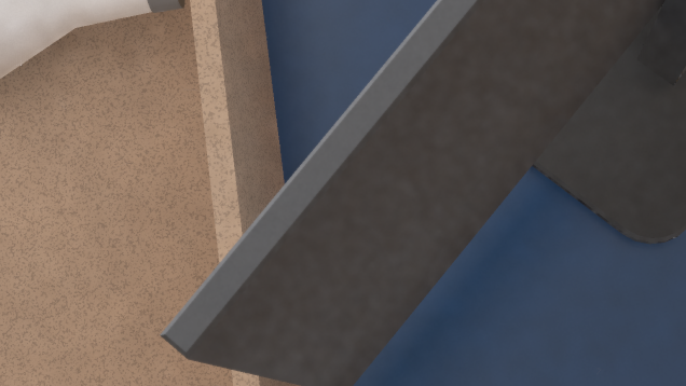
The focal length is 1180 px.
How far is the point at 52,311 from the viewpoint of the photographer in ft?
2.232

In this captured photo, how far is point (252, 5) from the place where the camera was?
2.170 ft

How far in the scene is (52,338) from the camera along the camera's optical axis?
0.677 metres

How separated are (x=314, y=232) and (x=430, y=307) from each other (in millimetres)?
403

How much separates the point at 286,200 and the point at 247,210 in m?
0.284

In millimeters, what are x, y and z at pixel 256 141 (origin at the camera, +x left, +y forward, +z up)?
(44, 593, 26)

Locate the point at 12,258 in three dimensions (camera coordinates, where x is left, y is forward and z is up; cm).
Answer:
(19.5, 68.9, -3.8)

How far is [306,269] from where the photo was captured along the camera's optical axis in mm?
288

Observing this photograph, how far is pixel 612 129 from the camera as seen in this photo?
661 millimetres

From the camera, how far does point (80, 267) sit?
68.4 cm

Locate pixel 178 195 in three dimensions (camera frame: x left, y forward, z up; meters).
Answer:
(0.096, 0.686, -0.002)

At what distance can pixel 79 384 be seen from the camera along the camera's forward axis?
0.671m

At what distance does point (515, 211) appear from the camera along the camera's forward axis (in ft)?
2.191

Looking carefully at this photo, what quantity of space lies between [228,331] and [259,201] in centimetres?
31.4

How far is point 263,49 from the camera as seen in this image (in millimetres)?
681
